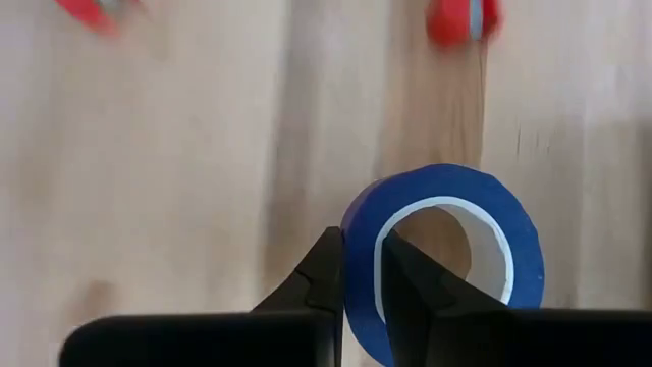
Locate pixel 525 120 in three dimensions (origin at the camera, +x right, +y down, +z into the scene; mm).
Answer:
(84, -27, 142)

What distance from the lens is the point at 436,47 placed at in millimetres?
144

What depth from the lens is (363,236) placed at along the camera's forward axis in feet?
0.329

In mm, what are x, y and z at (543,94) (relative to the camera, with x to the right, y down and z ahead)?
(93, -39, 143)

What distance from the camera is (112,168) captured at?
0.136 m

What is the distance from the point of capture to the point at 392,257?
0.083 meters

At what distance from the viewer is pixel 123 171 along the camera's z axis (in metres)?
0.136

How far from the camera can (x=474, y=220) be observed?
11.1cm

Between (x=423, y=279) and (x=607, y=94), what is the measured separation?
0.458ft

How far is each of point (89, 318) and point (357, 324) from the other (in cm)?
11.1

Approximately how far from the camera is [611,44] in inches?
5.75

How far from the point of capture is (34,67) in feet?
0.454

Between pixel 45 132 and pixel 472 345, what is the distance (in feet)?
0.564

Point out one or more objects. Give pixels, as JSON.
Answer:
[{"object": "blue tape roll", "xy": [444, 258]}]

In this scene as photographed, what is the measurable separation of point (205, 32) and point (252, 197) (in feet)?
0.244
